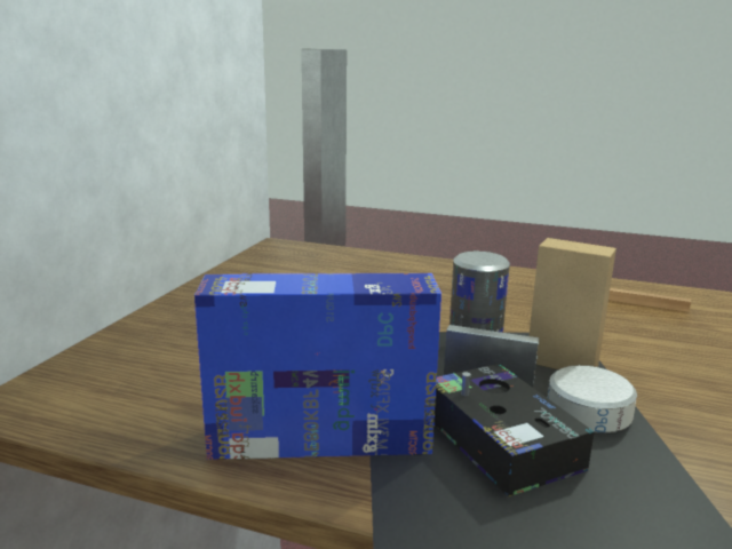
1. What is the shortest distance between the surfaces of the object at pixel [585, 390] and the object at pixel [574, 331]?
38 millimetres
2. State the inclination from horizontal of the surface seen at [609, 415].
90 deg
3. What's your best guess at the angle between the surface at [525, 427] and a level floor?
0 deg
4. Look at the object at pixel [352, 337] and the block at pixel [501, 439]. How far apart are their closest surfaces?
9 millimetres
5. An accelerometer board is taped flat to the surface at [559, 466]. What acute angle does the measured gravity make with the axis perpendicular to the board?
90 deg
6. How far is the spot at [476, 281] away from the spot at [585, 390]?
170 millimetres
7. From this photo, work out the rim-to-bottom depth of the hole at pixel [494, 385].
6 millimetres
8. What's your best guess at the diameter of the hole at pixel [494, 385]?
31 millimetres
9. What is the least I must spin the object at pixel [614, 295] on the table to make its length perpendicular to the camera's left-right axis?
68 deg
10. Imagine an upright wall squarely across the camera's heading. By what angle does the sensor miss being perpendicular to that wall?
71 deg
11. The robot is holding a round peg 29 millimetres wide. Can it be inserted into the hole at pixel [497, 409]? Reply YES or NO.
NO
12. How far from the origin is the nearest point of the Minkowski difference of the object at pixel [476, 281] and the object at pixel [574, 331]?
31 millimetres
